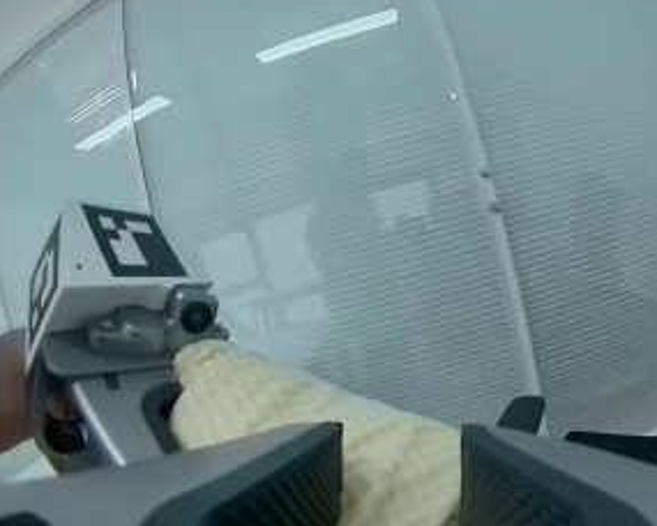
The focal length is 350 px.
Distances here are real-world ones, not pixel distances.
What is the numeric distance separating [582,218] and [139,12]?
1.787 m

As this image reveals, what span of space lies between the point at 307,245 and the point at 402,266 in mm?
300

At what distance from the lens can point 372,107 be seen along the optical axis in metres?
1.004

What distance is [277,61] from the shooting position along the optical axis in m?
1.059

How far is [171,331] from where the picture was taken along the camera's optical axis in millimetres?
184

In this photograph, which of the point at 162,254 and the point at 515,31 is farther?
the point at 515,31

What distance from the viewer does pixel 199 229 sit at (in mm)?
1181

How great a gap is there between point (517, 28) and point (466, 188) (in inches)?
21.93

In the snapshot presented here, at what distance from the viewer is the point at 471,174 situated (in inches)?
37.62

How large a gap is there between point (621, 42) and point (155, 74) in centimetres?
163.2

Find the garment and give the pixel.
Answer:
[386, 515]

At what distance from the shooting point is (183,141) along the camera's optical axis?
1.165 m

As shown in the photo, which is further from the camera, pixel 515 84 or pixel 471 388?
pixel 471 388

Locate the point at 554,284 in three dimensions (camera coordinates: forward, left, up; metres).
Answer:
(0.927, -0.691, -0.069)

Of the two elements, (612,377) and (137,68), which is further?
(137,68)

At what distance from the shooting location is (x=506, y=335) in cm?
97.8

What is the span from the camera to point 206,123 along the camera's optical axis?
44.79 inches

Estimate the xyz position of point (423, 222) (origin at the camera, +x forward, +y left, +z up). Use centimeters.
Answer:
(100.5, -27.8, 12.2)
